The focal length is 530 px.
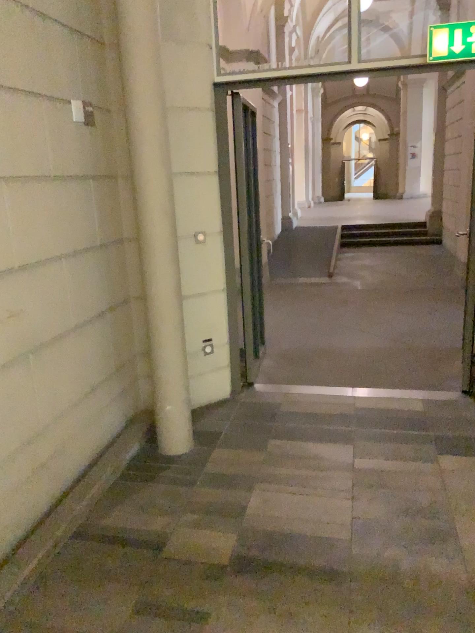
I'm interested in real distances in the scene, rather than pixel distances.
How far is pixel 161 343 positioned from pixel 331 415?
1.28 metres

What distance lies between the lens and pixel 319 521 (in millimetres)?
2455

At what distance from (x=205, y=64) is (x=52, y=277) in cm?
175

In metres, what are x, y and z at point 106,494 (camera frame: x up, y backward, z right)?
(-0.95, -2.72, -0.67)

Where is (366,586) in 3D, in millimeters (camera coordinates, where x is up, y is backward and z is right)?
(-1079, -2062, 506)

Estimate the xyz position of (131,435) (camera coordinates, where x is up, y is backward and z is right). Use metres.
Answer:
(-0.81, -3.39, -0.68)

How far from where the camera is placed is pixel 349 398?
12.3 feet

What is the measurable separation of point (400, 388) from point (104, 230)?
237 centimetres

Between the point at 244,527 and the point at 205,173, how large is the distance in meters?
2.17

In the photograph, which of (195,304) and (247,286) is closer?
(195,304)

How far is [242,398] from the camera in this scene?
389cm

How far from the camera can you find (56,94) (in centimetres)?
269

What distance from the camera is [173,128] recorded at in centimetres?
330

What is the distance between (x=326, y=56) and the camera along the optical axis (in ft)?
10.9

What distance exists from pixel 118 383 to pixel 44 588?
1.50 metres

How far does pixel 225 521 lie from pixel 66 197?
1.81 m

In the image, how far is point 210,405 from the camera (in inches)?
149

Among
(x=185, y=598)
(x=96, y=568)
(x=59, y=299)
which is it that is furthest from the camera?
(x=59, y=299)

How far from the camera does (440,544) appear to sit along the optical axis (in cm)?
226

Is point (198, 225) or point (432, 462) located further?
point (198, 225)

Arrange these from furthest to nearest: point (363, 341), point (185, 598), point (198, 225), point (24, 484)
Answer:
point (363, 341) > point (198, 225) > point (24, 484) > point (185, 598)

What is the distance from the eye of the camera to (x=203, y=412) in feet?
12.0

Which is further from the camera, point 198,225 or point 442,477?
point 198,225
